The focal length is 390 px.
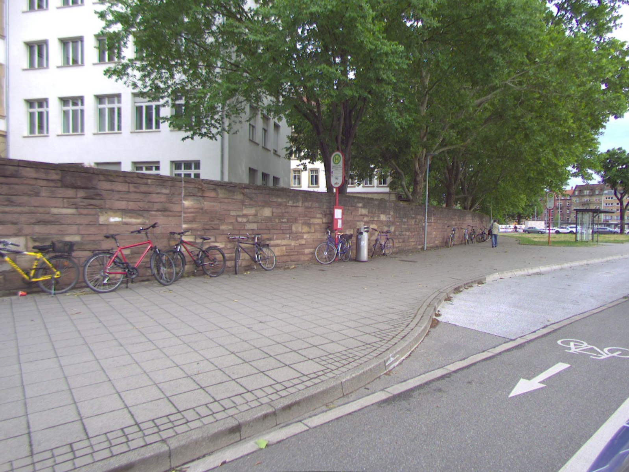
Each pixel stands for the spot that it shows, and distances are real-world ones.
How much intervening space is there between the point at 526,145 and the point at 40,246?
26.8 m

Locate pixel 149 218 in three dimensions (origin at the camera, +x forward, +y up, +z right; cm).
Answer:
(851, 36, -355)

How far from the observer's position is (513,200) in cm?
4635

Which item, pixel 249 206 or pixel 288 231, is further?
pixel 288 231

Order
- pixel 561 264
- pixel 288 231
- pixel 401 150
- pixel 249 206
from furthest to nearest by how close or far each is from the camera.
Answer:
pixel 401 150
pixel 561 264
pixel 288 231
pixel 249 206

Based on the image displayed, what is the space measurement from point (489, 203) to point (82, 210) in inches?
2004

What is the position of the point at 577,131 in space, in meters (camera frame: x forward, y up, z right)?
(19.74, 5.17, 13.53)

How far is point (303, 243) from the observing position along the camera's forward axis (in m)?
12.2

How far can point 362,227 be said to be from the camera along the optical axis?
13.2 metres

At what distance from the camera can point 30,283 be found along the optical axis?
682 centimetres

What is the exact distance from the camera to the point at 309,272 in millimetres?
10183

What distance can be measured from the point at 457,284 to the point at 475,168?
3114cm

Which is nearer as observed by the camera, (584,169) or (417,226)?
(417,226)

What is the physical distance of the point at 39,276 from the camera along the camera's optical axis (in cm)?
671

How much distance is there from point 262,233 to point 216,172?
31.8 ft

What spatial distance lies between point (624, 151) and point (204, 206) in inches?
2252

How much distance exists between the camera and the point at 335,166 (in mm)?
12899

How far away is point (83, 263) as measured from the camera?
6938 mm

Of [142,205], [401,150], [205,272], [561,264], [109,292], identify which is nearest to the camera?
[109,292]

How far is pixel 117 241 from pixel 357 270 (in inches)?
240

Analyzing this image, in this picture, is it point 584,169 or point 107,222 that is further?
point 584,169

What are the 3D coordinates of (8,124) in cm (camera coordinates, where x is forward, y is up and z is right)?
(2239, 607, -1730)

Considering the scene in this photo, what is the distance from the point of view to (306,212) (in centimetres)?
1229
